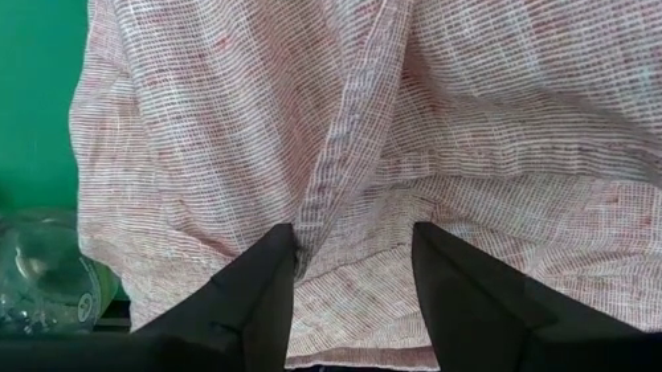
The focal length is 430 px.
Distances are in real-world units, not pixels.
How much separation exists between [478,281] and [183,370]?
5.3 centimetres

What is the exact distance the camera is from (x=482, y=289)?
7.4cm

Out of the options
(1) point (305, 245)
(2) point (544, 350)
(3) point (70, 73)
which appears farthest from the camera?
(3) point (70, 73)

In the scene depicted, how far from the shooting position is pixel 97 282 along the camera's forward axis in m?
0.254

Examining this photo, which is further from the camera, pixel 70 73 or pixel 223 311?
pixel 70 73

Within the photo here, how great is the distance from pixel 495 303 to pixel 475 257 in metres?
0.016

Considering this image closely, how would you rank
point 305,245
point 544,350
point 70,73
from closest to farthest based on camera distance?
point 544,350, point 305,245, point 70,73

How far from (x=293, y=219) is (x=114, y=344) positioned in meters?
0.086

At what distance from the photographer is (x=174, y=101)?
110 millimetres

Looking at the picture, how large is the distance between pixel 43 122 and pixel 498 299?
270 millimetres

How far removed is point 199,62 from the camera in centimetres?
10.9

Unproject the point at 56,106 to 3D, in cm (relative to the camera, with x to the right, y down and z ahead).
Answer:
(-16.0, -4.6, 24.2)

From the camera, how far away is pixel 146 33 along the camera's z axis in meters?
0.107

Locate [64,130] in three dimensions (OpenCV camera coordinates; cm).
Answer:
(-15.9, -3.3, 24.8)

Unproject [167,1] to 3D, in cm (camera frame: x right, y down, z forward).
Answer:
(-4.1, -4.6, 10.5)

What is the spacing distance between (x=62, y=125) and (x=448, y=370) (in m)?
0.253

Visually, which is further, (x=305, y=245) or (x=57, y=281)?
(x=57, y=281)

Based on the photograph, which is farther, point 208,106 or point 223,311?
point 208,106

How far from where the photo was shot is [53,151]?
0.831ft

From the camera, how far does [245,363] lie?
0.198ft

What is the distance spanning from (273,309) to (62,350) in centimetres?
4.4

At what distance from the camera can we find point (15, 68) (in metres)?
0.233

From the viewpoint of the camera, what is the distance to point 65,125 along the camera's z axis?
0.811 feet
